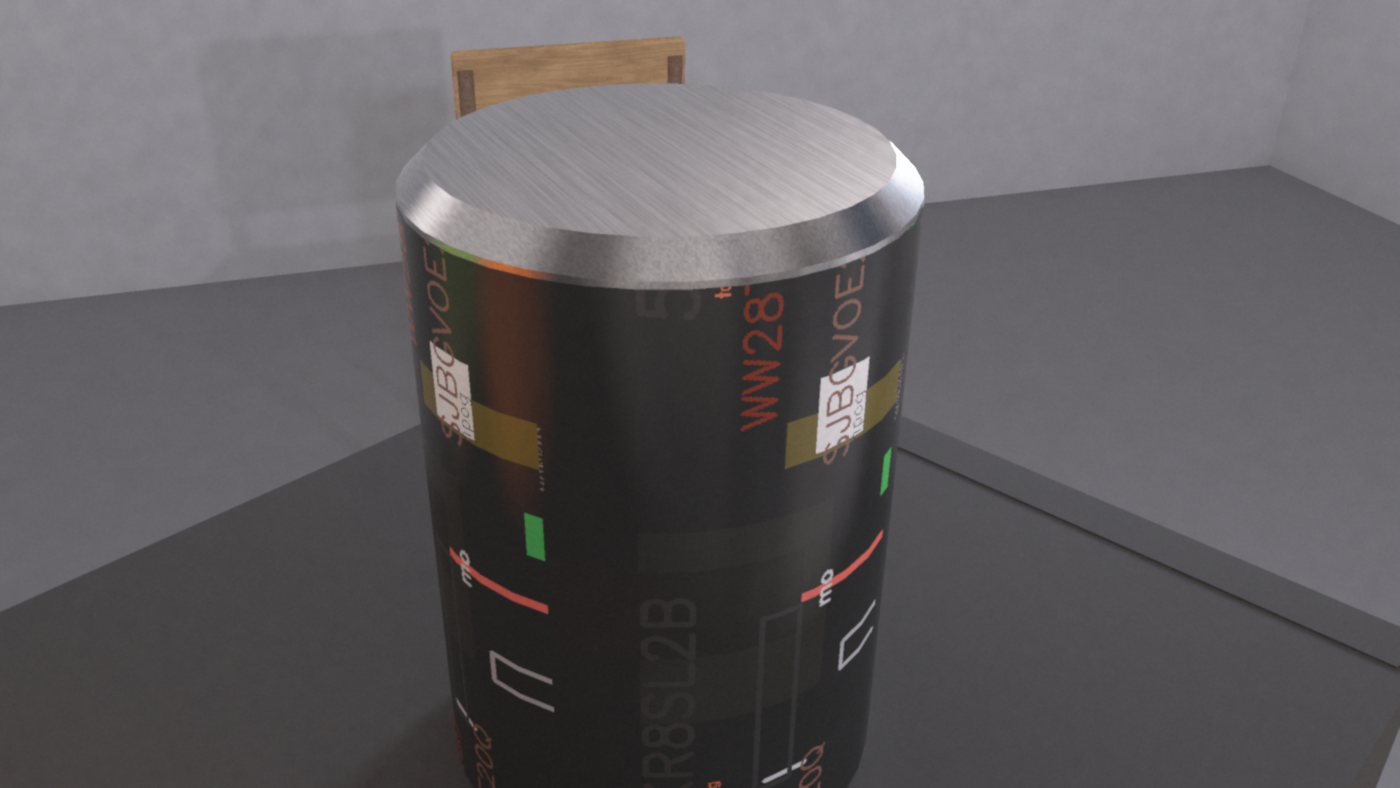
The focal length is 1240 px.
Question: Range to pixel (1116,394)? A rough figure will do.
Answer: 2.9 meters

Question: Where along the depth axis is pixel (410,735), counting from the camera? A rough figure will do.
Answer: 0.2 meters

Question: Work out how far pixel (89,522) is from the camera's viewpoint. A rough figure will do.
Answer: 2.4 meters

Question: dist pixel (24,574) to the can at (660,429)? A rough figure will do.
Answer: 2.4 meters

Question: Is the can at (660,429) nearer than 0.3 meters to the camera or not?
Answer: Yes

Question: In this picture, how far from the camera is pixel (24,574)? A rough figure will do.
Answer: 2.2 meters

Question: Has pixel (782,567) got more than 0.1 meters of space between it and the camera?
Answer: Yes

Question: distance from camera to pixel (284,417)? A rough figure will do.
Answer: 2.7 meters

